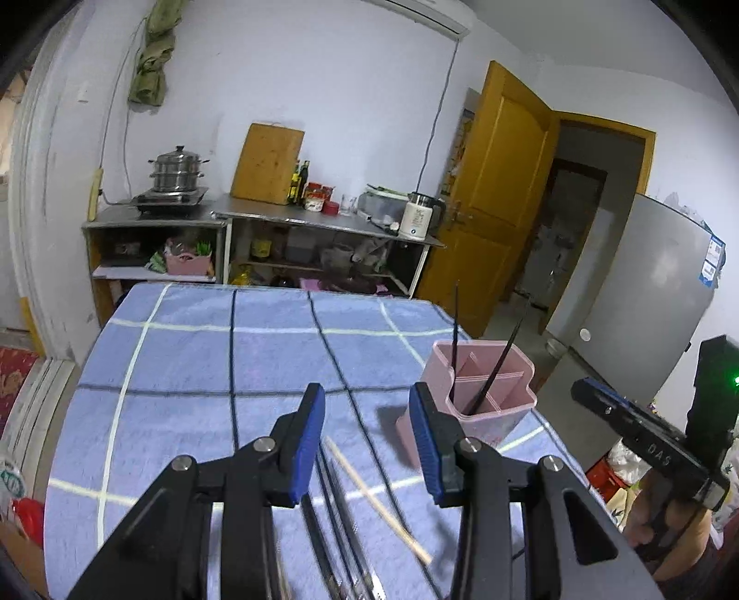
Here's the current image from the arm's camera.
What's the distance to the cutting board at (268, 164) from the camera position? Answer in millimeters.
Roughly 1321 mm.
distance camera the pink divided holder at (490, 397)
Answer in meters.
Roughly 0.318 m.
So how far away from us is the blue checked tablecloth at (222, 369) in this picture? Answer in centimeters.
Roughly 37.3 cm.
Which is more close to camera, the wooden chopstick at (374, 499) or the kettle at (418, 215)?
The wooden chopstick.
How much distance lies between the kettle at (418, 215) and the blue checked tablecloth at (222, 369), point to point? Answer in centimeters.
Roughly 124.8 cm.
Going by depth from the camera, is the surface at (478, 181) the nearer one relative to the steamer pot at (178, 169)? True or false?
False.
